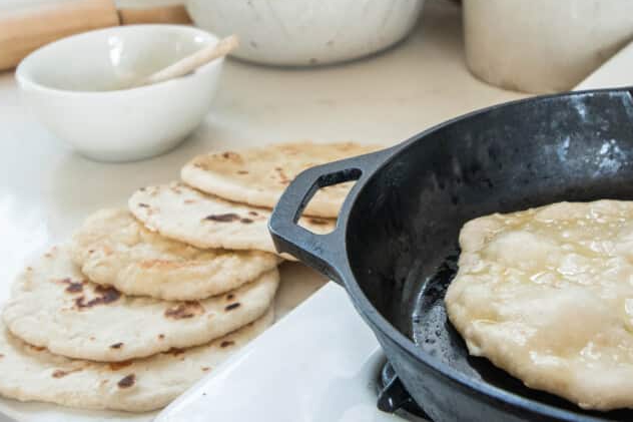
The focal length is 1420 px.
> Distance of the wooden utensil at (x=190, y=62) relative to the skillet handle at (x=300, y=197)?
Around 28.3 centimetres.
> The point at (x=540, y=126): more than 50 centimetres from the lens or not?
yes
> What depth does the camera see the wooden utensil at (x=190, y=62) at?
I'd say 94.2 centimetres.
